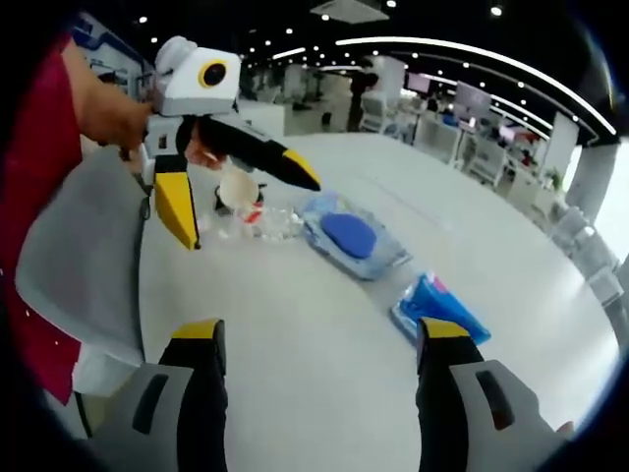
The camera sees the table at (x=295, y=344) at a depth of 20.8 centimetres.
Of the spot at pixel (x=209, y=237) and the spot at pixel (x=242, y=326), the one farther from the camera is the spot at pixel (x=209, y=237).
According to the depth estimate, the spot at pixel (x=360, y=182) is 53.9 centimetres from the camera.
